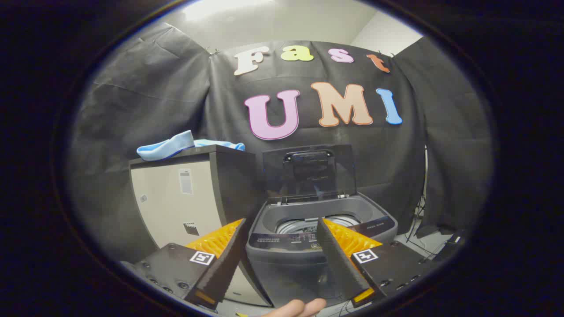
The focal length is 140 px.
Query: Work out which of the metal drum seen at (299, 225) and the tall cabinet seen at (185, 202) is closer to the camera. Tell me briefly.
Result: The tall cabinet.
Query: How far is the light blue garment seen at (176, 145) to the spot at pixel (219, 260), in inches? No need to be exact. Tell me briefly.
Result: Just about 11 inches.
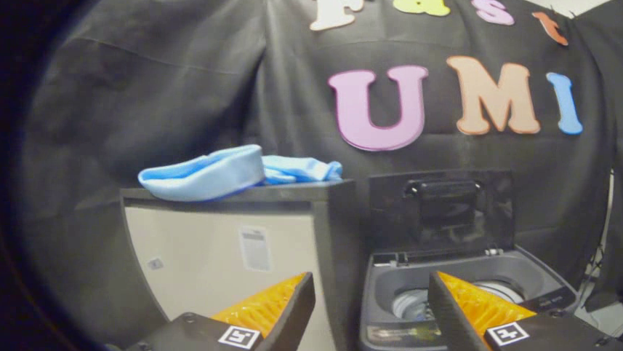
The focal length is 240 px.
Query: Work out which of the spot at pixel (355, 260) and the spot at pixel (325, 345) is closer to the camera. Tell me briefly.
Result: The spot at pixel (325, 345).
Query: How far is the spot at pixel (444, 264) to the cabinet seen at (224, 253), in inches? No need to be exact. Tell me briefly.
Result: Just about 18 inches.
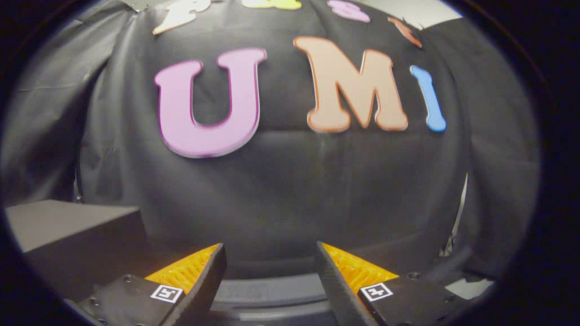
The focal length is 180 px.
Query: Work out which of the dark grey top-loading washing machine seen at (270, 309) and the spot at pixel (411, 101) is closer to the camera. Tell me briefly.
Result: The dark grey top-loading washing machine seen at (270, 309).
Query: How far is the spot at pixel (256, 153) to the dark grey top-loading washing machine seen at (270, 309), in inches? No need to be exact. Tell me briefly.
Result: Just about 15 inches.
